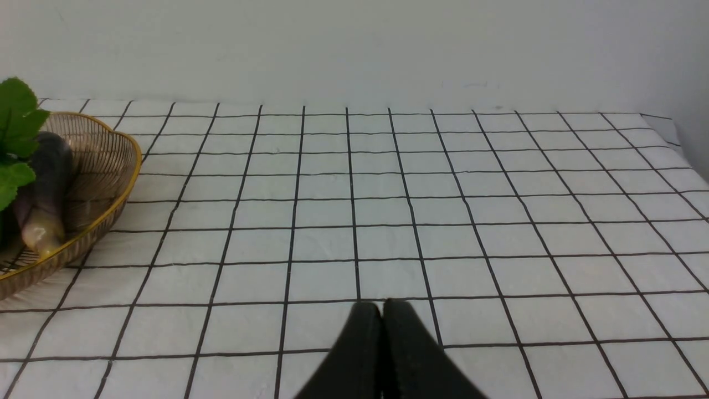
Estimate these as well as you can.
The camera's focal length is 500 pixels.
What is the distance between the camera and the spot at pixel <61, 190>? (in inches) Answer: 14.9 inches
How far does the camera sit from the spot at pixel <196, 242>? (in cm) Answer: 37.7 centimetres
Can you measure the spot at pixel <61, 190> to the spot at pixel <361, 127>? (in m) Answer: 0.280 metres
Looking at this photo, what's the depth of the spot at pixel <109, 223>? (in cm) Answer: 35.4 centimetres
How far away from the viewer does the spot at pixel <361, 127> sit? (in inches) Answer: 20.9 inches
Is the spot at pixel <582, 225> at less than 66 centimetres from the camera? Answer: yes
